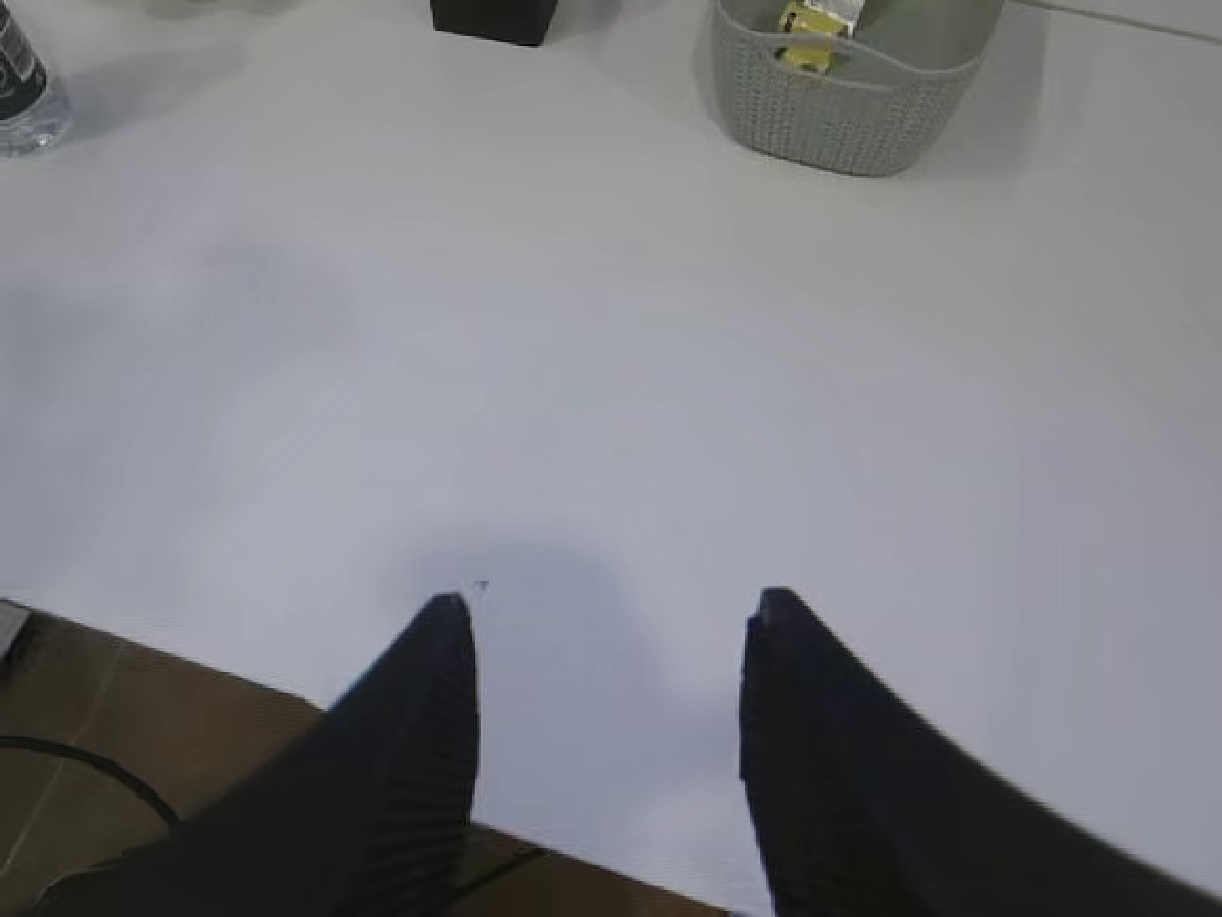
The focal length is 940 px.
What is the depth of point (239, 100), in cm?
59.2
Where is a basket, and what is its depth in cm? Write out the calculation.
Pixel: (867, 115)
Opposite edges: (716, 87), (965, 87)
Span in the image = 965 − 716 = 249 px
Actual span ≈ 13.6 cm
Distance from the camera = focal length × actual span ÷ span in the image = 940 × 13.6 ÷ 249 = 51.3 cm
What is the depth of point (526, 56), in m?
0.610
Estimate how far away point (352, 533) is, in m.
0.453
